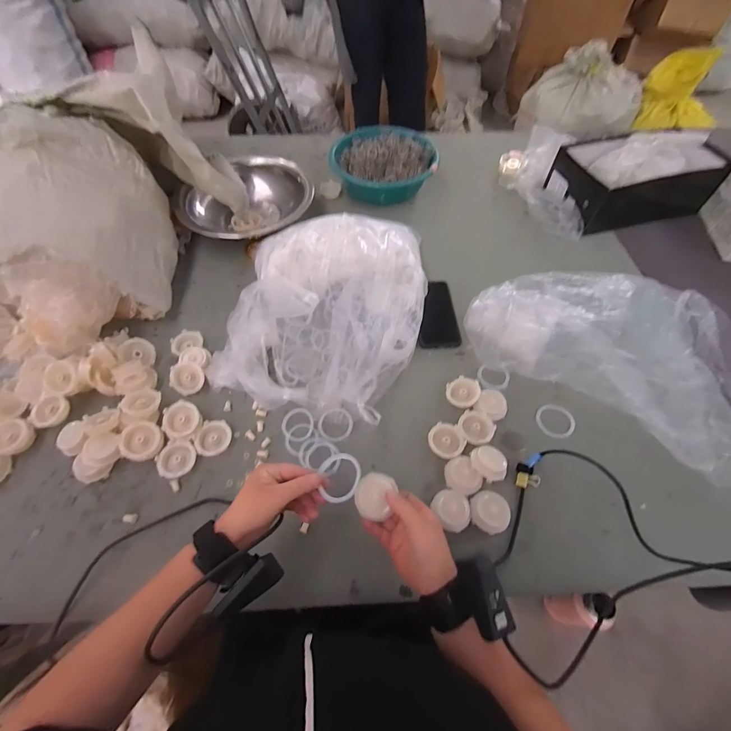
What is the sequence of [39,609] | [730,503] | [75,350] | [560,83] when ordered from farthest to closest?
[560,83], [75,350], [730,503], [39,609]

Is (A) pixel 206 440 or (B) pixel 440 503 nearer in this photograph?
(B) pixel 440 503

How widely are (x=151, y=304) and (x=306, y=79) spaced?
2300 mm

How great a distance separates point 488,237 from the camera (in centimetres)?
84.4

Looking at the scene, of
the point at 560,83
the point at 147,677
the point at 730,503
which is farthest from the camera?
the point at 560,83

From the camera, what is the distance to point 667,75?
4.433 ft

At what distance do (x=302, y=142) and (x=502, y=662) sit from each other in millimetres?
1225

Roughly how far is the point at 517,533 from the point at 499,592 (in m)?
0.179

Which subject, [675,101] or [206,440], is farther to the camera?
[675,101]

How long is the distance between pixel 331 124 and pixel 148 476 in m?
2.488

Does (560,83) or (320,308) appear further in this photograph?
(560,83)

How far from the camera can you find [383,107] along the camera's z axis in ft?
5.885

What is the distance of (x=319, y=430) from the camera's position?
568 mm

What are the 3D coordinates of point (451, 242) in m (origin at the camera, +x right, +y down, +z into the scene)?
(0.205, -0.293, 0.849)

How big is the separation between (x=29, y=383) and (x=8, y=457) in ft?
0.379

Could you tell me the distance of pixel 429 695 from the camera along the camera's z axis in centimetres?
40.4

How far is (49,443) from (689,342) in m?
1.079

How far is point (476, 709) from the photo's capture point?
0.380 meters

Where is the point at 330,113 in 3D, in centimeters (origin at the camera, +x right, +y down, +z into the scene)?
(-22.3, -160.2, 227.0)

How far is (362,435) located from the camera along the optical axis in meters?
0.574

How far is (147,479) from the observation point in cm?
53.0

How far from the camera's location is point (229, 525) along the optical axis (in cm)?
37.2

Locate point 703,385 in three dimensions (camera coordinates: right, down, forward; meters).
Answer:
(0.543, 0.033, 0.574)
